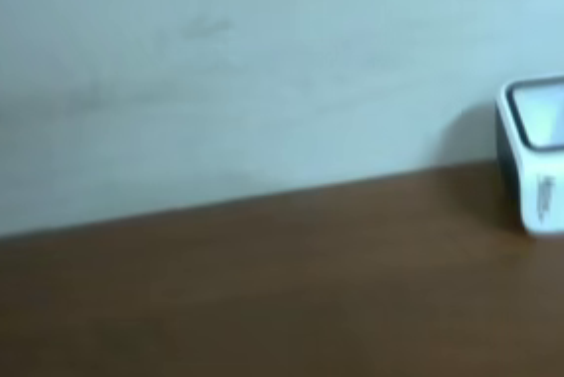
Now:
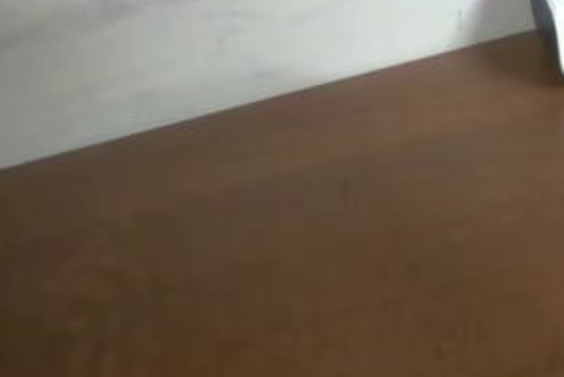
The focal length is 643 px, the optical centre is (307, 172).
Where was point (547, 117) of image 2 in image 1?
[505, 266]
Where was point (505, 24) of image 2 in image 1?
[469, 151]
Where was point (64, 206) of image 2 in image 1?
[17, 304]
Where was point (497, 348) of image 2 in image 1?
out of view
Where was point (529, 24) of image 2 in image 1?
[490, 152]
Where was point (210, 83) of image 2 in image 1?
[176, 180]
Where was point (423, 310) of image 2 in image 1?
out of view
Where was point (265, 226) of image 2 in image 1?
[225, 361]
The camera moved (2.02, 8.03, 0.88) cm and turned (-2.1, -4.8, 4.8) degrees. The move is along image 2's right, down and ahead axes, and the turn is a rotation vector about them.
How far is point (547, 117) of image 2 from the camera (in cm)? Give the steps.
Match in image 1: (505, 266)
Lens distortion: small
Corrected for the turn = (505, 266) rotated by (2.1, 4.8, -4.8) degrees = (571, 225)
Shift in y = 225 - 117 = 108 px
Pixels from centre = 225 - 172 = 53 px
Depth = (focal length × move down - pixels from centre × move ahead) / shift = (643 × 8.03 - 53 × 0.88) / 108 = (5163.29 - 46.64) / 108 = 5116.65 / 108 = 47.4 cm
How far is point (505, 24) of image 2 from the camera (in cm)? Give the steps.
Match in image 1: (469, 151)
Lens distortion: small
Corrected for the turn = (469, 151) rotated by (2.1, 4.8, -4.8) degrees = (525, 110)
Shift in y = 110 - 24 = 86 px
Pixels from centre = 110 - 172 = -62 px
Depth = (focal length × move down - pixels from centre × move ahead) / shift = (643 × 8.03 - (-62) × 0.88) / 86 = (5163.29 - (-54.56)) / 86 = 5217.85 / 86 = 60.7 cm
